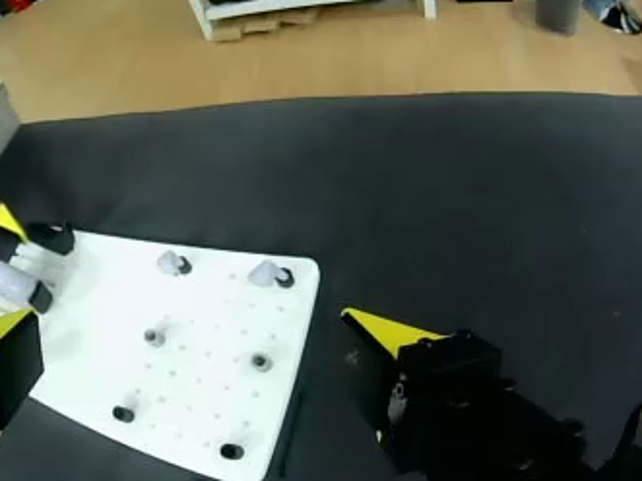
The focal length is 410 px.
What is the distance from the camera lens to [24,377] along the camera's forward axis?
8.0 cm

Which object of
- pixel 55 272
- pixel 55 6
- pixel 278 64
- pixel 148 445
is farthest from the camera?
pixel 55 6

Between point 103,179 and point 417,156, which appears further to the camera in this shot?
point 103,179

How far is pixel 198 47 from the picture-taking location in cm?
185.8

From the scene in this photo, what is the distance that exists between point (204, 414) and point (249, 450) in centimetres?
3.9

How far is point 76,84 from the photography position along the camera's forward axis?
1.909 metres

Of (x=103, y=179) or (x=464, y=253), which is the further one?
(x=103, y=179)

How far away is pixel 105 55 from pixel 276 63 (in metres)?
1.180

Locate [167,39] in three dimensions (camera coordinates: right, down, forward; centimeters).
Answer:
(-81.2, -111.5, 196.4)

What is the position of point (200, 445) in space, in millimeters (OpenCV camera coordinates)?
(-66, 133, 231)

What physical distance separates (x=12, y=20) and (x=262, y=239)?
15.965ft

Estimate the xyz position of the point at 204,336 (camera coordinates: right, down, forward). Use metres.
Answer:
(-0.077, 0.068, 0.272)

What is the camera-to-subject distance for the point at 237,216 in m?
0.332

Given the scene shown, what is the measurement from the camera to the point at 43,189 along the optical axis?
0.389 m

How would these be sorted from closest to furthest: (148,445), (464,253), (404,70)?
(148,445), (464,253), (404,70)

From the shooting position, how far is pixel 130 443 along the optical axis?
234 millimetres

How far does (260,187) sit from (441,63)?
4.765 ft

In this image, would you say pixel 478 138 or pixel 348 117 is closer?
pixel 478 138

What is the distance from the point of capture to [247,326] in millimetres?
272

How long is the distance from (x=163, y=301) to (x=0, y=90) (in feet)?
1.419

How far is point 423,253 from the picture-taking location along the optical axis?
29.1cm

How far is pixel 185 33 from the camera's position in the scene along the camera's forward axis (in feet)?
6.419

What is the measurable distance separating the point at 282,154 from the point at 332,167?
0.164 ft
